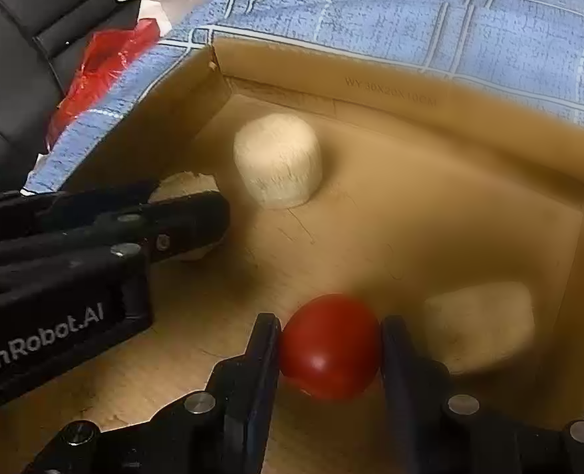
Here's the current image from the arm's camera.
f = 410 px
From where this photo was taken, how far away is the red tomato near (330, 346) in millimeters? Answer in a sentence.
The distance from the camera to the red tomato near (330, 346) is 108 mm.
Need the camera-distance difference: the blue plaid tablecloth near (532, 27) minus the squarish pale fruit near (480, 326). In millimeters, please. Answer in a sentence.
The extra depth of the blue plaid tablecloth near (532, 27) over the squarish pale fruit near (480, 326) is 83 mm.
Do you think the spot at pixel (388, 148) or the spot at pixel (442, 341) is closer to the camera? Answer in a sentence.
Of the spot at pixel (442, 341) and the spot at pixel (388, 148), the one nearer the lens is the spot at pixel (442, 341).
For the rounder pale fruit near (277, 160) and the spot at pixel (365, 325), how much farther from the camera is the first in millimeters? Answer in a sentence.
The additional distance from the camera to the rounder pale fruit near (277, 160), beyond the spot at pixel (365, 325), is 40 mm.
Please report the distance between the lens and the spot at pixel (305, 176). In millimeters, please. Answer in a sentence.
The range from the camera to the spot at pixel (305, 176) is 160 mm.
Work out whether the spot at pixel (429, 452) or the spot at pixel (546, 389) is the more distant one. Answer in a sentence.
Seen from the camera, of the spot at pixel (429, 452) and the spot at pixel (546, 389) the further one is the spot at pixel (546, 389).
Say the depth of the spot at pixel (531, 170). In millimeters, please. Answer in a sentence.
The spot at pixel (531, 170) appears at a camera distance of 144 mm.
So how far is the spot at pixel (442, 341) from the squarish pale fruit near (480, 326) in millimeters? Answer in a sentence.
The segment joining the spot at pixel (442, 341) and the squarish pale fruit near (480, 326) has a length of 12 mm.
